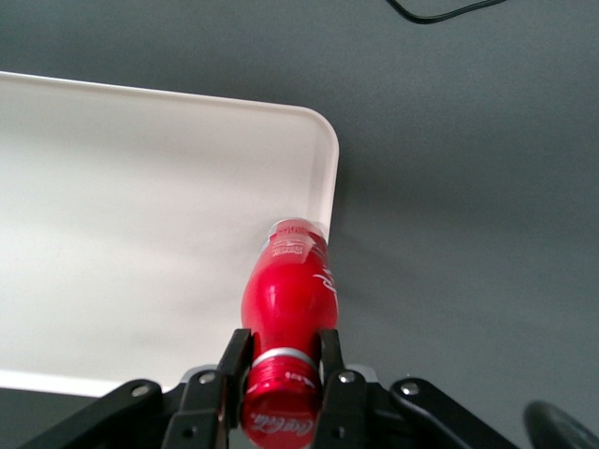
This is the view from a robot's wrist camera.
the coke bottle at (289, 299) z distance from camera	0.16 m
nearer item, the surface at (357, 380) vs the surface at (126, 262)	the surface at (357, 380)
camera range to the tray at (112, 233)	0.31 m
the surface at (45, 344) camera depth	0.32 m
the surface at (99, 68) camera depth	0.29 m
